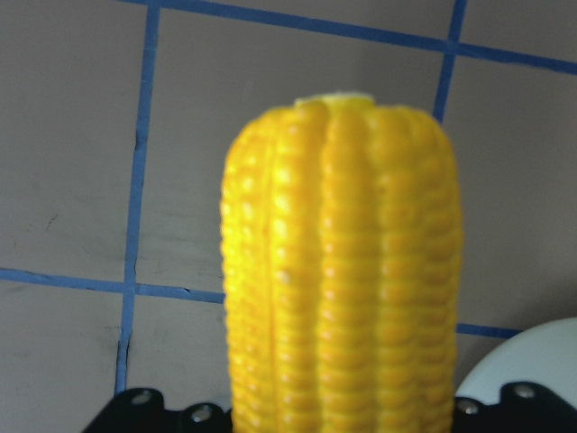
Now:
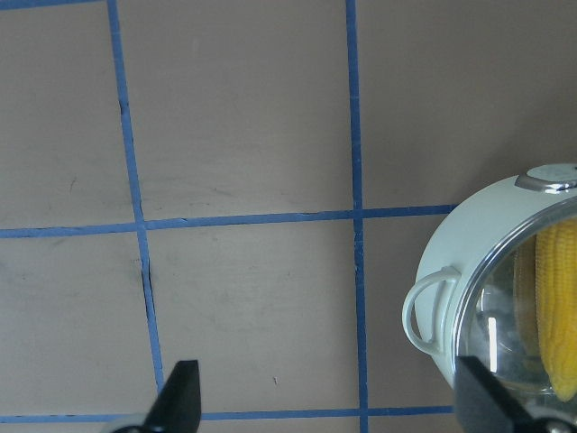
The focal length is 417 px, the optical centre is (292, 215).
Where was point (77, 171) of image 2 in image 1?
[60, 207]
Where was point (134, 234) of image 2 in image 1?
[119, 296]
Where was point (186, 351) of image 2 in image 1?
out of view
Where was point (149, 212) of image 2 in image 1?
[144, 274]
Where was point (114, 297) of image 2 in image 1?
[76, 366]
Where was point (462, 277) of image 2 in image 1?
out of view
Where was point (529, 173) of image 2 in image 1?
out of view
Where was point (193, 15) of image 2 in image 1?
[253, 52]
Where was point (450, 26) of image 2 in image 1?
[544, 135]
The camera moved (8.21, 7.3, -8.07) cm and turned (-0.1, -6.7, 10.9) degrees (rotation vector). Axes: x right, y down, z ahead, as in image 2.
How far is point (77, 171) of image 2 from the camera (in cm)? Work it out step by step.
In image 1: (60, 207)
Lens distortion: small
With the camera's turn undone = (60, 207) rotated by (0.1, 6.7, -10.9) degrees = (122, 244)
Shift in y = 244 − 171 = 73 px
Pixels from centre = 244 − 215 = 29 px
Depth = (focal length × move down − pixels from centre × move ahead) ÷ shift = (417 × 7.3 − 29 × (-8.07)) ÷ 73 = (3044.1 − (-234.03)) ÷ 73 = 3278.13 ÷ 73 = 44.9 cm
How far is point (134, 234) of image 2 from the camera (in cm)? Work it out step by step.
In image 1: (119, 296)
Lens distortion: small
With the camera's turn undone = (119, 296) rotated by (0.1, 6.7, -10.9) degrees = (191, 318)
Shift in y = 318 − 234 = 84 px
Pixels from centre = 318 − 215 = 103 px
Depth = (focal length × move down − pixels from centre × move ahead) ÷ shift = (417 × 7.3 − 103 × (-8.07)) ÷ 84 = (3044.1 − (-831.21)) ÷ 84 = 3875.31 ÷ 84 = 46.1 cm
